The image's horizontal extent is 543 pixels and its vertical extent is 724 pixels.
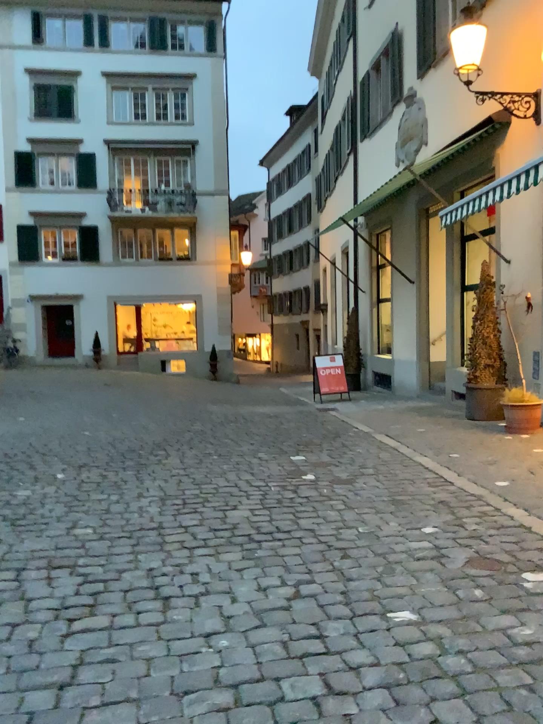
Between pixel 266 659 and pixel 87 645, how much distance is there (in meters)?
0.73

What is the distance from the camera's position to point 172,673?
7.36 feet

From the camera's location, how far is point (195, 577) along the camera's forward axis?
3115 mm

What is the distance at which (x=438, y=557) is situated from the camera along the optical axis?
3.35m

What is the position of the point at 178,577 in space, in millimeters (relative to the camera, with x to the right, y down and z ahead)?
(-478, 1157, 3111)

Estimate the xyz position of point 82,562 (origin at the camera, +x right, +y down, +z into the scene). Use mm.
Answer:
(-1035, 1147, 3295)

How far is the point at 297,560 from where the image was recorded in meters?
3.34

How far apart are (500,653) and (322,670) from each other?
0.71 m

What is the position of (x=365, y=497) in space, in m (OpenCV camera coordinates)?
(0.71, 1.09, 4.53)

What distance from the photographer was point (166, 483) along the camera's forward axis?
4891 mm

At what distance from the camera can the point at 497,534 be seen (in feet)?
12.1

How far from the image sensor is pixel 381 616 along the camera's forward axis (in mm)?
2672

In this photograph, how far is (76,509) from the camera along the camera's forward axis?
166 inches

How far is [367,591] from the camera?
293 centimetres
